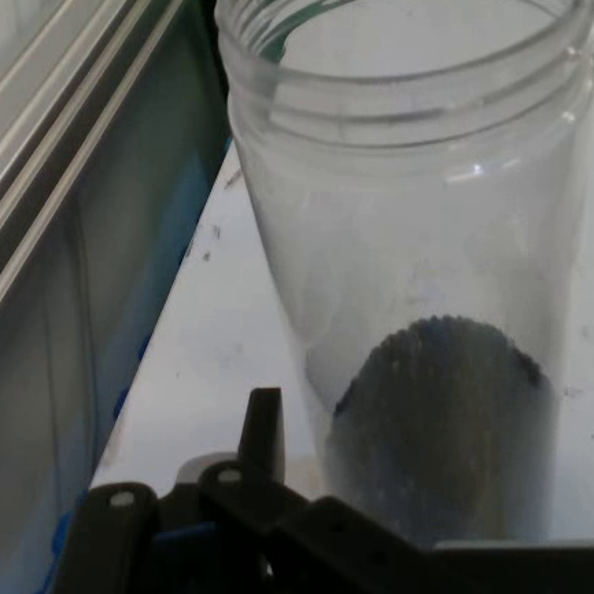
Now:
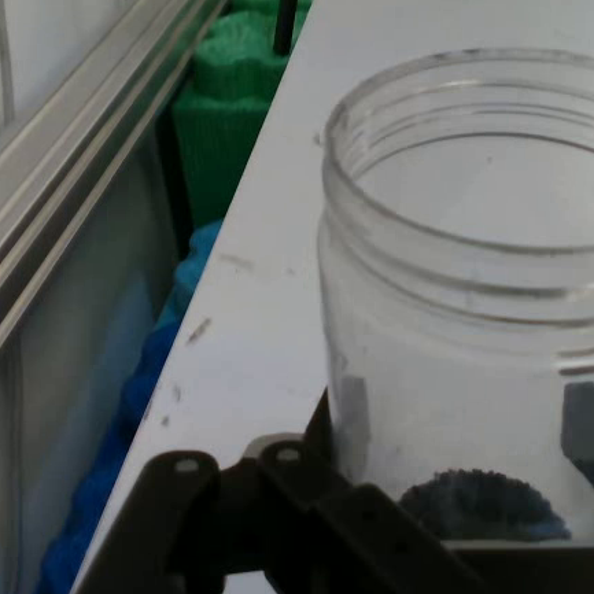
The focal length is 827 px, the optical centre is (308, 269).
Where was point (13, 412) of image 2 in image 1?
[80, 278]
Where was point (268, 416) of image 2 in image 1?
hidden
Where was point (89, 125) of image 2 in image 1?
out of view
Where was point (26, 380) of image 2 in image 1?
[91, 250]
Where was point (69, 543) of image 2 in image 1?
hidden
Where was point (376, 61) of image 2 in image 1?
out of view
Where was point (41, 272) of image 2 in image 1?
[92, 138]
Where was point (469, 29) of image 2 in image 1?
out of view
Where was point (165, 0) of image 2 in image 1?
out of view
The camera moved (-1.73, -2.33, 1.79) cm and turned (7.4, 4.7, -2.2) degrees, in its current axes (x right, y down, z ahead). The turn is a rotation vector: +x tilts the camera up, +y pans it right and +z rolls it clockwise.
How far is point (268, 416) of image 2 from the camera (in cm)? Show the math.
In image 1: hidden, so can't triangulate
Depth ≈ 34.1 cm
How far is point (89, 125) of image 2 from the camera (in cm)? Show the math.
In image 1: out of view, so can't triangulate
Depth ≈ 57.9 cm
